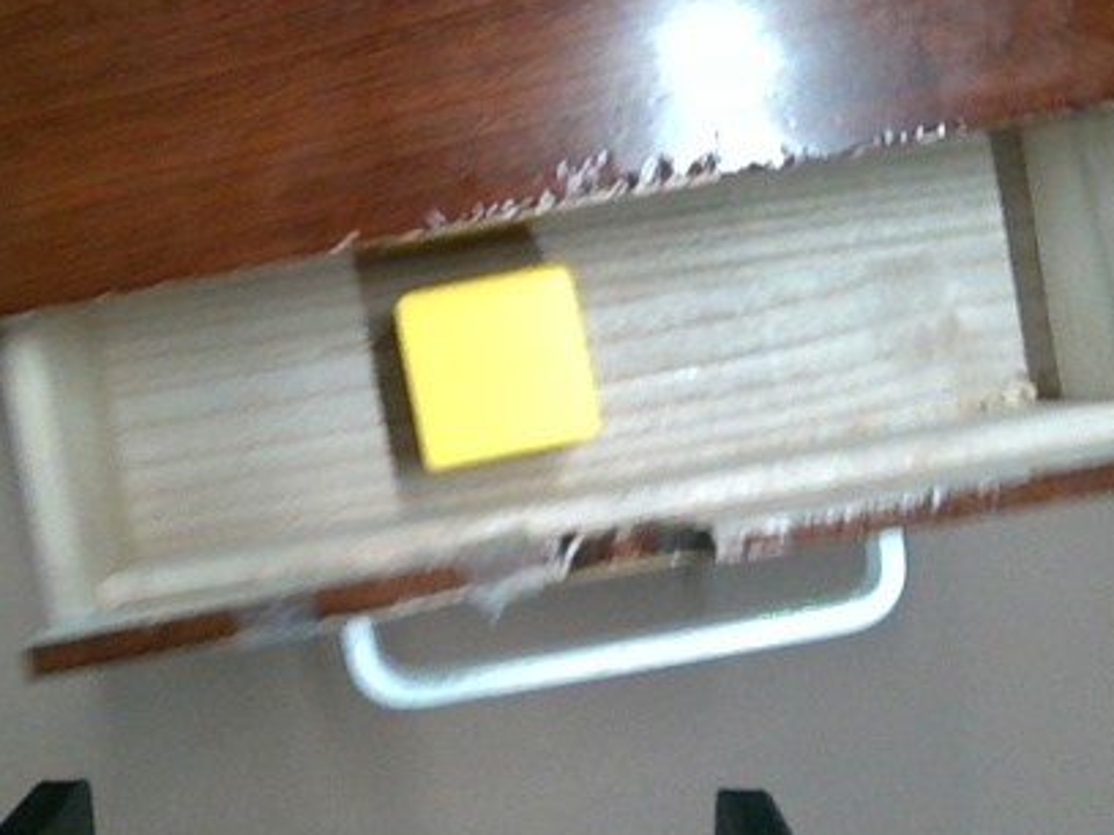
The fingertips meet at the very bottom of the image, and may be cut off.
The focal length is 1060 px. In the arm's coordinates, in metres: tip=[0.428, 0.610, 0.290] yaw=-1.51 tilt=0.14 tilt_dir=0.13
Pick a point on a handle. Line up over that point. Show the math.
Handle: pixel (397, 686)
Spot straight below the gripper: (461, 580)
Error right in the picture ≈ -0.016 m
Error up in the picture ≈ -0.012 m
Picture right, in the arm's axes = (cos(yaw), sin(yaw)) = (cos(-1.51), sin(-1.51)) = (0.061, -0.998)
Picture up, in the arm's axes = (-sin(yaw), cos(yaw)) = (0.998, 0.061)
Move = error right × picture right + error up × picture up = -0.016 × (0.061, -0.998) + (-0.012) × (0.998, 0.061) = (-0.013, 0.015) m
Goal = tip + move = (0.428, 0.610) + (-0.013, 0.015) = (0.415, 0.625) m
Length of the move = √((-0.013)² + 0.015²) = 0.01985 m
Already lined up (within 0.02 m)? 0.01985 < 0.02, so yes
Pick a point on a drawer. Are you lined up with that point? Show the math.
Drawer: pixel (929, 328)
Spot straight below the gripper: (461, 580)
Error right in the picture ≈ 0.154 m
Error up in the picture ≈ 0.094 m
Picture right, in the arm's axes = (cos(yaw), sin(yaw)) = (cos(-1.51), sin(-1.51)) = (0.061, -0.998)
Picture up, in the arm's axes = (-sin(yaw), cos(yaw)) = (0.998, 0.061)
Move = error right × picture right + error up × picture up = 0.154 × (0.061, -0.998) + 0.094 × (0.998, 0.061) = (0.103, -0.148) m
Goal = tip + move = (0.428, 0.610) + (0.103, -0.148) = (0.531, 0.462) m
Length of the move = √(0.103² + (-0.148)²) = 0.180 m
Lined up (within 0.02 m)? 0.180 ≥ 0.02, so no
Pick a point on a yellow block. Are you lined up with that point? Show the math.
Yellow block: pixel (492, 345)
Spot straight below the gripper: (461, 580)
Error right in the picture ≈ 0.013 m
Error up in the picture ≈ 0.085 m
Picture right, in the arm's axes = (cos(yaw), sin(yaw)) = (cos(-1.51), sin(-1.51)) = (0.061, -0.998)
Picture up, in the arm's axes = (-sin(yaw), cos(yaw)) = (0.998, 0.061)
Move = error right × picture right + error up × picture up = 0.013 × (0.061, -0.998) + 0.085 × (0.998, 0.061) = (0.086, -0.008) m
Goal = tip + move = (0.428, 0.610) + (0.086, -0.008) = (0.514, 0.602) m
Length of the move = √(0.086² + (-0.008)²) = 0.086 m
Lined up (within 0.02 m)? 0.086 ≥ 0.02, so no
